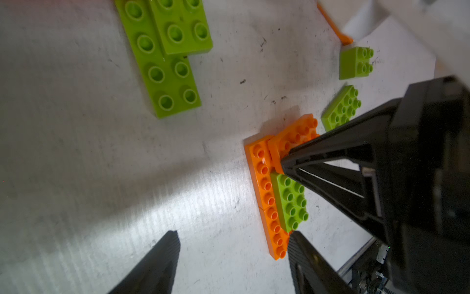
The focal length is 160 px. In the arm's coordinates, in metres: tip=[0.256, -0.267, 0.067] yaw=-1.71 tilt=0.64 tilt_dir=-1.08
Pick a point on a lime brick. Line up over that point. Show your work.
Lime brick: pixel (290, 203)
Spot straight below the gripper: (202, 204)
Error right in the picture ≈ 0.086 m
Error up in the picture ≈ -0.012 m
Picture right, in the arm's axes = (cos(yaw), sin(yaw)) = (cos(-1.71), sin(-1.71)) = (-0.139, -0.990)
Picture up, in the arm's axes = (-sin(yaw), cos(yaw)) = (0.990, -0.139)
Move = error right * picture right + error up * picture up = 0.086 * (-0.139, -0.990) + (-0.012) * (0.990, -0.139) = (-0.024, -0.083) m
Goal = tip + move = (0.256, -0.267) + (-0.024, -0.083) = (0.232, -0.350) m
Length of the move = sqrt((-0.024)^2 + (-0.083)^2) = 0.086 m
Lined up before moving (within 0.02 m)? 0.086 >= 0.02, so no
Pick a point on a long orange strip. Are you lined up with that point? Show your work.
Long orange strip: pixel (267, 201)
Spot straight below the gripper: (202, 204)
Error right in the picture ≈ 0.061 m
Error up in the picture ≈ -0.007 m
Picture right, in the arm's axes = (cos(yaw), sin(yaw)) = (cos(-1.71), sin(-1.71)) = (-0.139, -0.990)
Picture up, in the arm's axes = (-sin(yaw), cos(yaw)) = (0.990, -0.139)
Move = error right * picture right + error up * picture up = 0.061 * (-0.139, -0.990) + (-0.007) * (0.990, -0.139) = (-0.015, -0.059) m
Goal = tip + move = (0.256, -0.267) + (-0.015, -0.059) = (0.241, -0.326) m
Length of the move = sqrt((-0.015)^2 + (-0.059)^2) = 0.061 m
Lined up (within 0.02 m)? 0.061 >= 0.02, so no
